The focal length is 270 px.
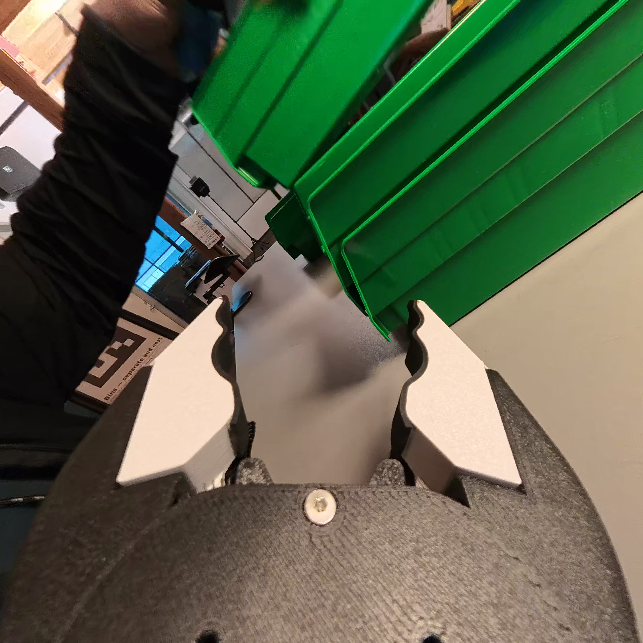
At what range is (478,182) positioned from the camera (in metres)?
0.135

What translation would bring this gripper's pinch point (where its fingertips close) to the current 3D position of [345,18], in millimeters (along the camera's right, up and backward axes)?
(20, 216, -52)

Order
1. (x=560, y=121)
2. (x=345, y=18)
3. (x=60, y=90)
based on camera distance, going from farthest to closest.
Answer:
(x=60, y=90), (x=345, y=18), (x=560, y=121)

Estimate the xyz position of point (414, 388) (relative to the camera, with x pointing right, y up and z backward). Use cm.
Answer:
(2.8, -2.0, -8.1)

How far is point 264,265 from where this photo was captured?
742mm

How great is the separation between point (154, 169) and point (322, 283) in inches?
9.20

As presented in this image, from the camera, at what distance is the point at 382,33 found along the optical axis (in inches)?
8.09

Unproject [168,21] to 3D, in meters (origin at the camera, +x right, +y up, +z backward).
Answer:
(-0.128, 0.251, -0.226)

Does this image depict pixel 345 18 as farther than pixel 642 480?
Yes

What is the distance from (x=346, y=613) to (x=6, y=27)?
3.733 meters

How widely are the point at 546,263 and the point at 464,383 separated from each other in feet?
0.474

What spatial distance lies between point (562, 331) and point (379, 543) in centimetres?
15.3

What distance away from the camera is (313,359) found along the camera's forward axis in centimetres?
28.0

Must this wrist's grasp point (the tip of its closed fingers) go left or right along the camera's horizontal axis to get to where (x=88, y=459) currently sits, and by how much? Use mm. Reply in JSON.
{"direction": "left", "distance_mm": 51}

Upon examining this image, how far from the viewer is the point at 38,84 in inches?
83.81

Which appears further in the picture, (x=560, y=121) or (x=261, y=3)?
(x=261, y=3)

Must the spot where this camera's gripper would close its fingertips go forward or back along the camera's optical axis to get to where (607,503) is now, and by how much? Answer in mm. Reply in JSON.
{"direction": "back", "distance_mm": 57}

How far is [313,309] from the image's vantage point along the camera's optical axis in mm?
356

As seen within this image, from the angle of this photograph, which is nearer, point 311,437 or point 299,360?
point 311,437

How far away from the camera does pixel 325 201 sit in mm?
127

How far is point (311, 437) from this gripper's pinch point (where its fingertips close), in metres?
0.120

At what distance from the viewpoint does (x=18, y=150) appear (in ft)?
10.287

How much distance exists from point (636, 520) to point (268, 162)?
1.027 ft

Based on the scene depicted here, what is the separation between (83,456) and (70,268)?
0.368 meters

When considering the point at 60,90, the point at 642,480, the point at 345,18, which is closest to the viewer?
the point at 642,480

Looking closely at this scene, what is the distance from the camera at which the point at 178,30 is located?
0.767 ft

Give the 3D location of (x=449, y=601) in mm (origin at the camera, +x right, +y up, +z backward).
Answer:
(19, -42, -41)
